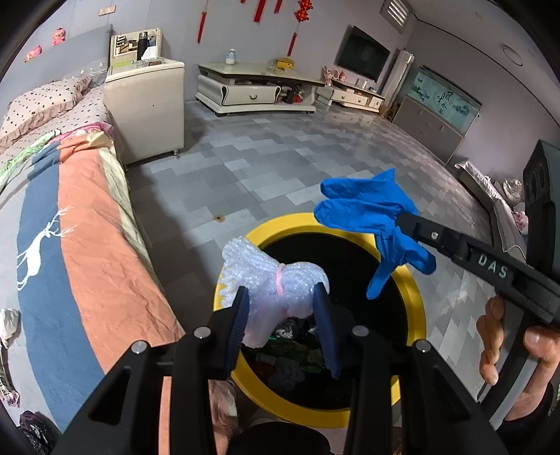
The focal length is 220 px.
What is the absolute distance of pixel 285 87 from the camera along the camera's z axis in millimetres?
1933

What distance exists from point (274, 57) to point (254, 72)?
913 millimetres

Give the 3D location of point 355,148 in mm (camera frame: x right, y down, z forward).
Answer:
(764, -916, 1956)

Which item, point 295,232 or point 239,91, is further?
point 239,91

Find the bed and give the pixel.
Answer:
(88, 245)

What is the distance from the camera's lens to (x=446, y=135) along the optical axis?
9.730 feet

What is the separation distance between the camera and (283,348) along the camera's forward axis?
14.86 inches

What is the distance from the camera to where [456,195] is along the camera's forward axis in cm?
229.5

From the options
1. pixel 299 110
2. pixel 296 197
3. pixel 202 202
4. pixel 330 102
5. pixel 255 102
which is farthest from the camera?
pixel 330 102

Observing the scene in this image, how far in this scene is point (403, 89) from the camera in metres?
3.36

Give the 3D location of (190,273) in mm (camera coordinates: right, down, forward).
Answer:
(-341, 134, 762)

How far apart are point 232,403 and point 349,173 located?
5.349 ft

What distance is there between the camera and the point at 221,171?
1.18m

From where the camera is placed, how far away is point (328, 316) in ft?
0.29

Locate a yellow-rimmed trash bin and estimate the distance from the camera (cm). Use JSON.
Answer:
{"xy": [415, 291], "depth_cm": 26.1}

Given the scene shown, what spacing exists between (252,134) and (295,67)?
1.78 meters

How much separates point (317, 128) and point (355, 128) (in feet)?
2.55

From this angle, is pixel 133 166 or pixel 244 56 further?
pixel 244 56

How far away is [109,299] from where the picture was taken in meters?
0.18
